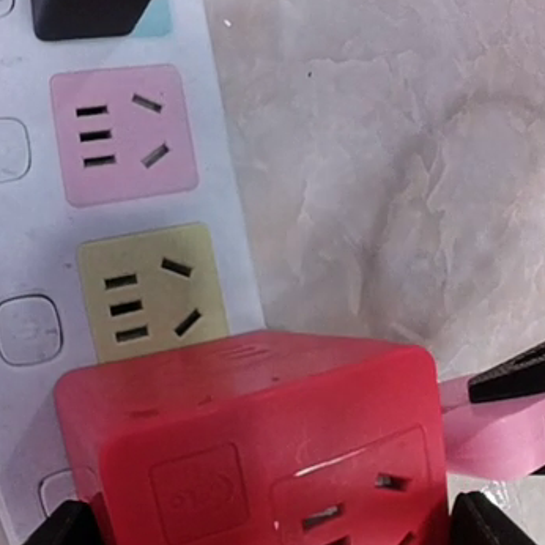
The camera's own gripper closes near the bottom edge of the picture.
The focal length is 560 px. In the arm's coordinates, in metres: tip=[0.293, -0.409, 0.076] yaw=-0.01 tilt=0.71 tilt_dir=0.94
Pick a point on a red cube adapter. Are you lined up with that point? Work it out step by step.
Red cube adapter: pixel (259, 471)
Spot straight below the gripper: (270, 526)
Error right in the picture ≈ -0.011 m
Error up in the picture ≈ 0.018 m
Picture right, in the arm's axes = (cos(yaw), sin(yaw)) = (cos(-0.01), sin(-0.01)) = (1.000, -0.010)
Picture up, in the arm's axes = (-sin(yaw), cos(yaw)) = (0.010, 1.000)
Move = error right × picture right + error up × picture up = -0.011 × (1.000, -0.010) + 0.018 × (0.010, 1.000) = (-0.011, 0.018) m
New position = tip + move = (0.293, -0.409) + (-0.011, 0.018) = (0.282, -0.391) m
Distance to move = √((-0.011)² + 0.018²) = 0.021 m
Lined up (within 0.02 m)? 0.021 ≥ 0.02, so no
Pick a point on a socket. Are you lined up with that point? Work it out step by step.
Socket: pixel (123, 133)
Spot straight below the gripper: (270, 526)
Error right in the picture ≈ -0.012 m
Error up in the picture ≈ 0.094 m
Picture right, in the arm's axes = (cos(yaw), sin(yaw)) = (cos(-0.01), sin(-0.01)) = (1.000, -0.010)
Picture up, in the arm's axes = (-sin(yaw), cos(yaw)) = (0.010, 1.000)
Move = error right × picture right + error up × picture up = -0.012 × (1.000, -0.010) + 0.094 × (0.010, 1.000) = (-0.011, 0.094) m
New position = tip + move = (0.293, -0.409) + (-0.011, 0.094) = (0.282, -0.315) m
Distance to move = √((-0.011)² + 0.094²) = 0.095 m
Lined up (within 0.02 m)? 0.095 ≥ 0.02, so no
